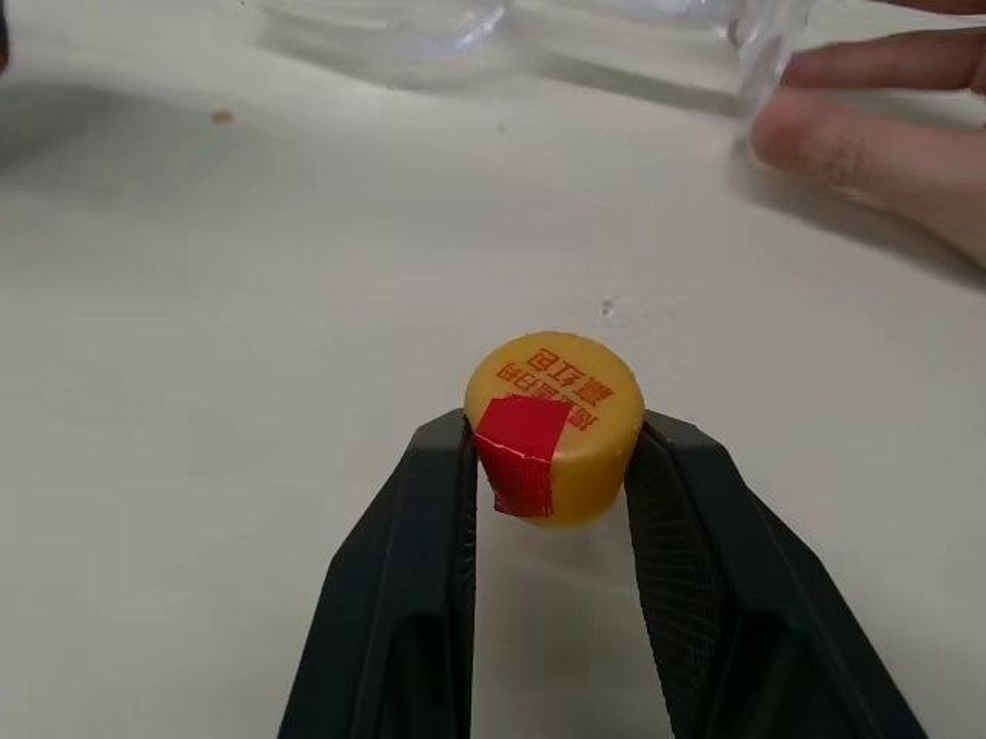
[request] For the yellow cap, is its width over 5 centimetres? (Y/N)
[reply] N
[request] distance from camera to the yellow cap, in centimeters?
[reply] 8.5 centimetres
